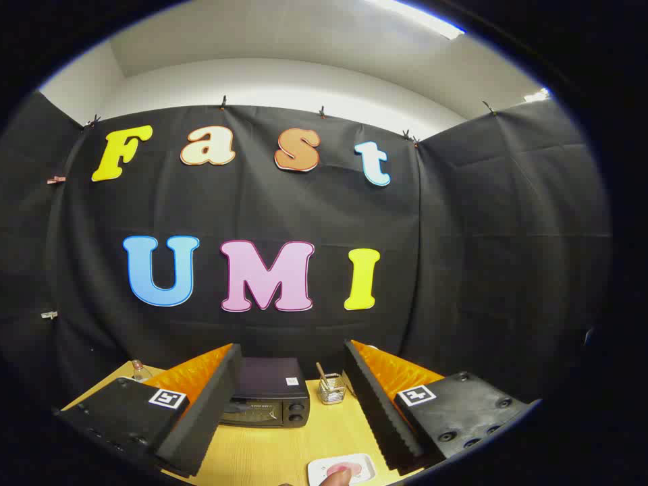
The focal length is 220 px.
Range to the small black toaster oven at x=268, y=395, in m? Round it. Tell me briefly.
The camera is separated from the small black toaster oven at x=268, y=395 by 0.39 metres.

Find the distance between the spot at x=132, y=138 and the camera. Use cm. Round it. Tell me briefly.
The distance from the camera to the spot at x=132, y=138 is 63 centimetres.

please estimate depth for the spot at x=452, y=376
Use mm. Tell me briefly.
The spot at x=452, y=376 is at a depth of 71 millimetres.

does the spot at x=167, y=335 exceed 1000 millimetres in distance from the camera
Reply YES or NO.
NO.

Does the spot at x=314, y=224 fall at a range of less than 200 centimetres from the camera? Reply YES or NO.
YES.

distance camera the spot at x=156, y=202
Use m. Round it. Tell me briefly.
The spot at x=156, y=202 has a depth from the camera of 0.68 metres.

